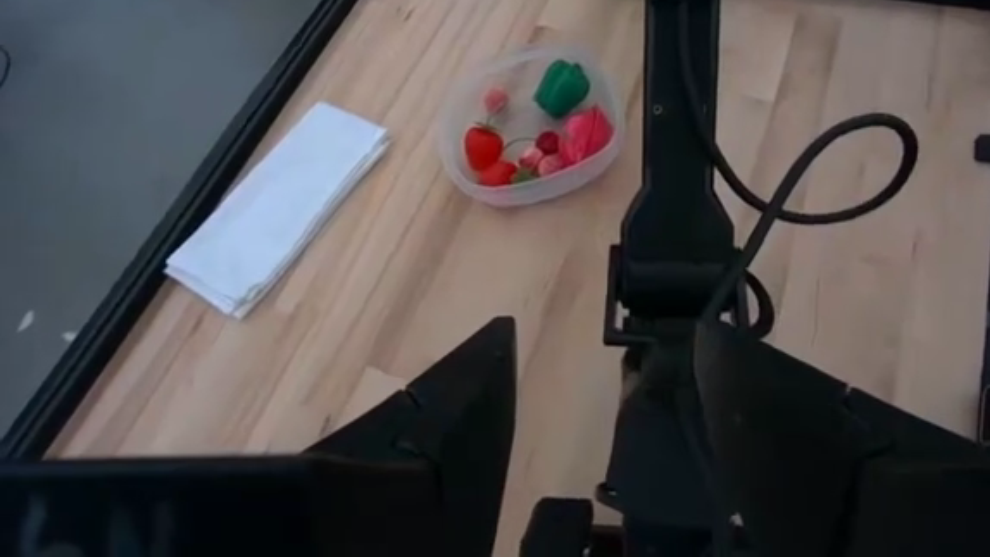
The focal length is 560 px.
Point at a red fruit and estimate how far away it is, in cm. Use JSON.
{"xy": [485, 143], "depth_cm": 53.3}
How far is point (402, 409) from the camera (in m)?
0.069
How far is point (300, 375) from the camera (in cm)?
49.2
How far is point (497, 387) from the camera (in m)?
0.085
